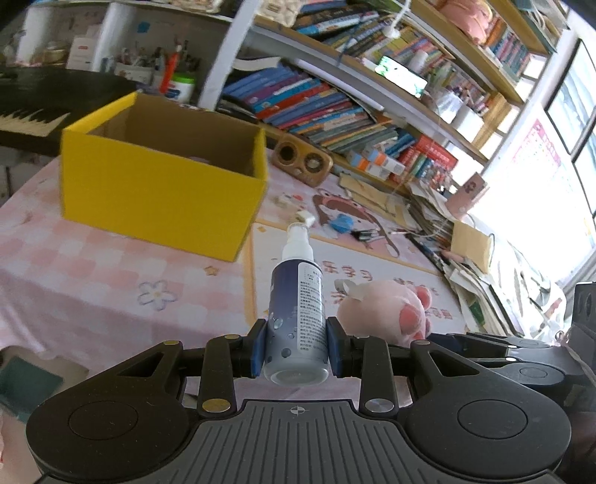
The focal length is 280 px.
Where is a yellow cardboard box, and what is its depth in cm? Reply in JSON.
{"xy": [131, 180], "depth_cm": 24.1}
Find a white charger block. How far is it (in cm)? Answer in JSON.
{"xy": [466, 121], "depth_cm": 69.5}
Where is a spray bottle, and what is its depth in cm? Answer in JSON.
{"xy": [297, 337], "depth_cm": 12.5}
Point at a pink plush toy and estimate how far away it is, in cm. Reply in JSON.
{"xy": [386, 309], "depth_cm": 17.6}
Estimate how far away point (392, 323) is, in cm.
17.3
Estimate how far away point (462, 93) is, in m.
0.648
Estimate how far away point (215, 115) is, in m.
0.388
